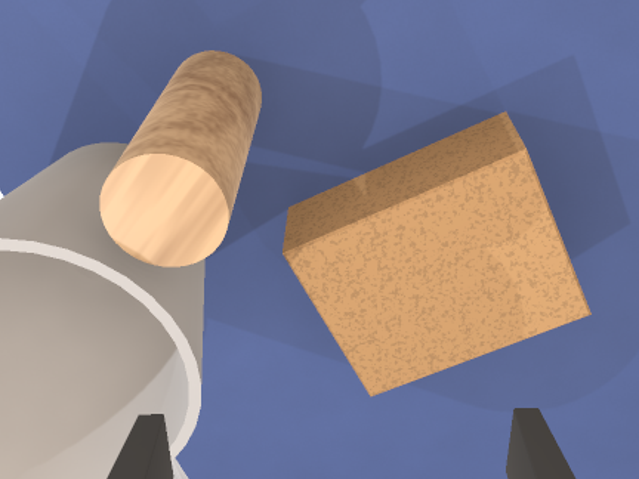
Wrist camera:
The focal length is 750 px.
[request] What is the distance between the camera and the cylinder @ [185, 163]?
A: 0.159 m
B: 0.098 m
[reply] A
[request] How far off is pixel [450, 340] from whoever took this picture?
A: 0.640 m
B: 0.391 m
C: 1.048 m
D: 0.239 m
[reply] D
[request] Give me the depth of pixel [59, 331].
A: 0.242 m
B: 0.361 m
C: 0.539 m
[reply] A
